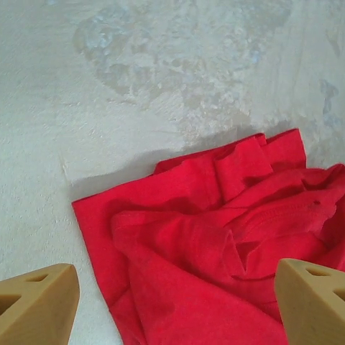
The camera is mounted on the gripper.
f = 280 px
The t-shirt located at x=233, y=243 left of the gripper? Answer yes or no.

No

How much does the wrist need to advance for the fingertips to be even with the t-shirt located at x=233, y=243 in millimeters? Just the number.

95

